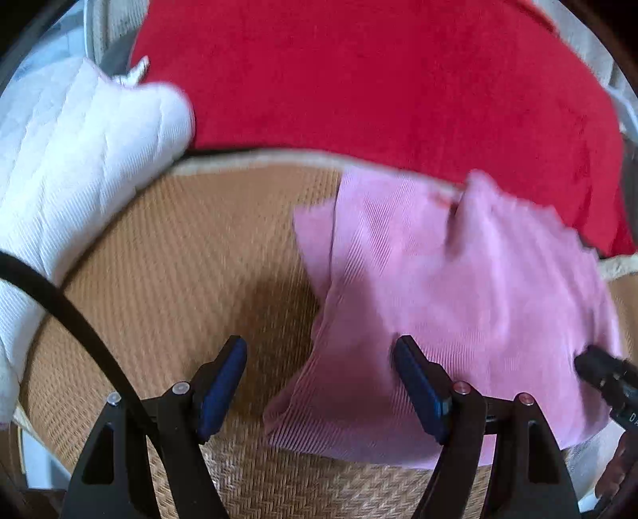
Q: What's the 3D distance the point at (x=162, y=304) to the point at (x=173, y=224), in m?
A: 0.099 m
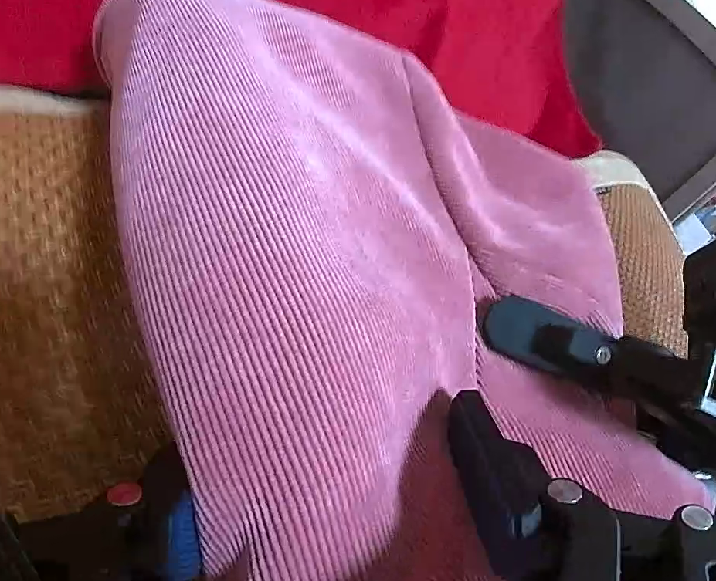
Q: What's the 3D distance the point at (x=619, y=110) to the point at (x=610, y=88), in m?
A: 0.051 m
